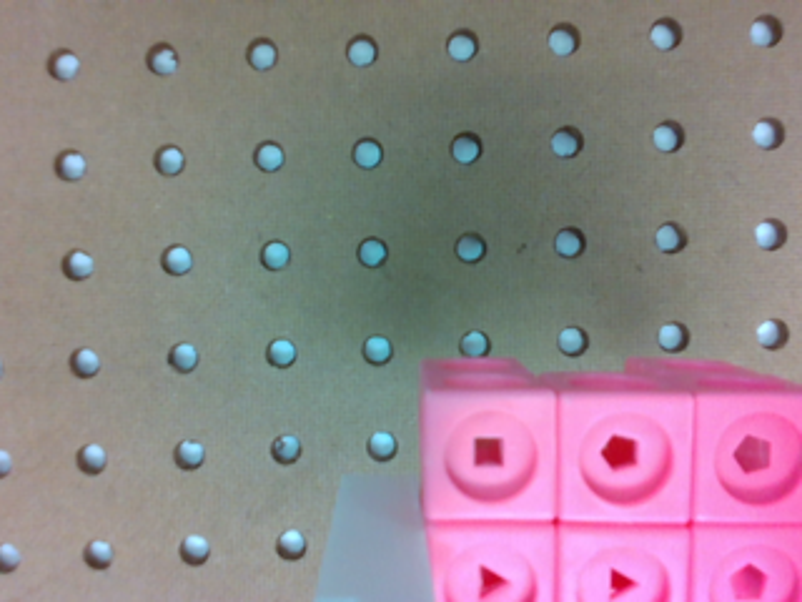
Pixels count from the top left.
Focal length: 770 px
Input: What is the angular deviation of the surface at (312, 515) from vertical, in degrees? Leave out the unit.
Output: 90
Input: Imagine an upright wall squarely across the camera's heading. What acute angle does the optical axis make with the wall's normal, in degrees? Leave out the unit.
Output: 86
